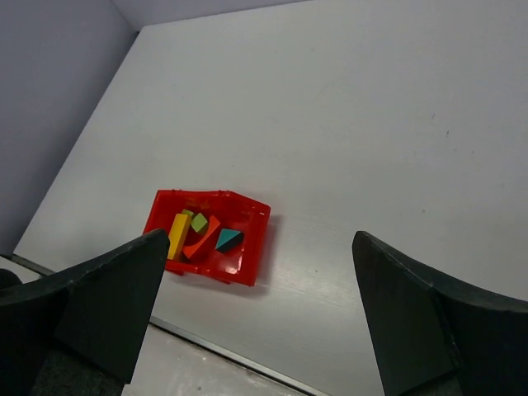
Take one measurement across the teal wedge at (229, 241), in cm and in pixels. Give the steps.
True size ≈ 3.8 cm
Opposite edges: (226, 252), (233, 229)
Apparent size = √((233 − 226)² + (252 − 229)²) = 24 px
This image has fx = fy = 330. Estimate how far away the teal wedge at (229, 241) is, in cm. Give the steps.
Depth = focal length × true size / apparent size = 330 × 3.8 / 24 = 52.2 cm
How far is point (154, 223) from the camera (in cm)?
50.5
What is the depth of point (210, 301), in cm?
48.6
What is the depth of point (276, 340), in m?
0.425
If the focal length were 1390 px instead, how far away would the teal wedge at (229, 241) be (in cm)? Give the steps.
Depth = focal length × true size / apparent size = 1390 × 3.8 / 24 = 220.1 cm
